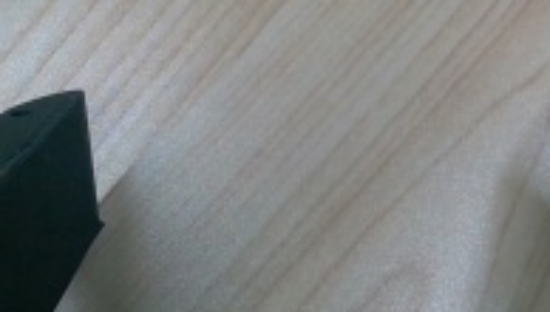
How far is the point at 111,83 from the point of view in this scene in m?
0.113

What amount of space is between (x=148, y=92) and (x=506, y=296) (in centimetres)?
7.0

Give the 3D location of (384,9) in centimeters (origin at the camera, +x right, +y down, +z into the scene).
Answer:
(2.1, -2.9, 11.8)

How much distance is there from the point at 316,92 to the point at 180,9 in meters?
0.032

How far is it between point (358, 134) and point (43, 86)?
5.8 centimetres

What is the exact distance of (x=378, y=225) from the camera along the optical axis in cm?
10.2

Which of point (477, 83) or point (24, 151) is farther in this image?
point (477, 83)

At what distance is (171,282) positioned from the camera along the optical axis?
0.324 ft

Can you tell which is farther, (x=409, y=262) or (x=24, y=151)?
(x=409, y=262)

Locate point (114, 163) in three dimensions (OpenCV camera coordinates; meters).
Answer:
(-0.028, 0.001, 0.107)

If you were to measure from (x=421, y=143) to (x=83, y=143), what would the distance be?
5.6cm

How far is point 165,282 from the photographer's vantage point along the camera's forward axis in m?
0.099

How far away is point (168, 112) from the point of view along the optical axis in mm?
110

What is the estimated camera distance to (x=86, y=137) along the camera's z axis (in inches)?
3.53

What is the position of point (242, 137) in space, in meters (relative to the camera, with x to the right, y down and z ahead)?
(-0.006, -0.003, 0.108)

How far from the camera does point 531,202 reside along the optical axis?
103mm

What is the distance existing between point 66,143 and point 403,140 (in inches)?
2.22

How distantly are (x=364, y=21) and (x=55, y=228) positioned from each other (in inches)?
2.70

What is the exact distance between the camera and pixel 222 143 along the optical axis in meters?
0.108

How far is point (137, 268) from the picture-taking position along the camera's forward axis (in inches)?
3.93
